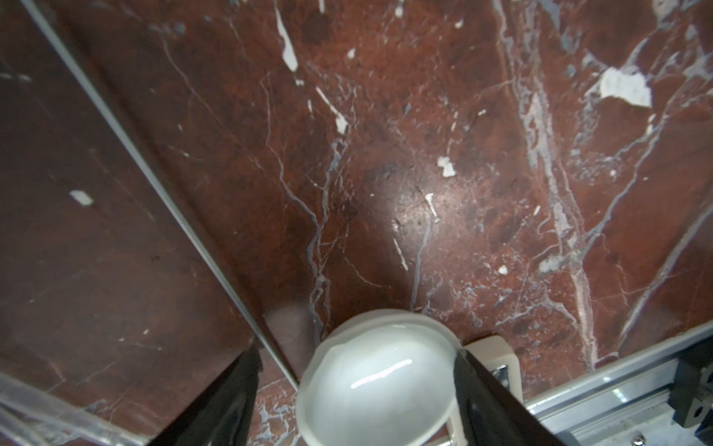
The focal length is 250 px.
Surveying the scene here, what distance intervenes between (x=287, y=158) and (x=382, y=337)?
0.067 meters

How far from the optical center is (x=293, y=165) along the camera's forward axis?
83mm

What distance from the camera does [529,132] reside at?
93mm

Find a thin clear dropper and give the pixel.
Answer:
(154,181)

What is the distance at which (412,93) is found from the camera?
8.2 cm

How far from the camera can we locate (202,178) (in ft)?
0.260

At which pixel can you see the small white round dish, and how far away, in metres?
[378, 378], 0.097 metres

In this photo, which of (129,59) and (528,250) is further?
(528,250)

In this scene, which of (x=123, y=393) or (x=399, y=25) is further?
(x=123, y=393)

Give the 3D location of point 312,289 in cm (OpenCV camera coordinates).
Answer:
(-1.7, 2.5, 9.9)

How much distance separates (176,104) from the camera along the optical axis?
7.2 cm

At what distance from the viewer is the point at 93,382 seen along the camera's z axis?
0.317 ft

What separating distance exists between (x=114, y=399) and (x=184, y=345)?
38mm

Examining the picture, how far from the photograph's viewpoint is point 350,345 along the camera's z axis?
0.087 m

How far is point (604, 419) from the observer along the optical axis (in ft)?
0.560

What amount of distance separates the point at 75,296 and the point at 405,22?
13.6 cm

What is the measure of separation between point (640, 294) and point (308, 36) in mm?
200

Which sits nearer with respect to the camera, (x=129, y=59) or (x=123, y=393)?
(x=129, y=59)

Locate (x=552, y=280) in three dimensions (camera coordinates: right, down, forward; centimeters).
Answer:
(9.5, 2.6, 12.1)
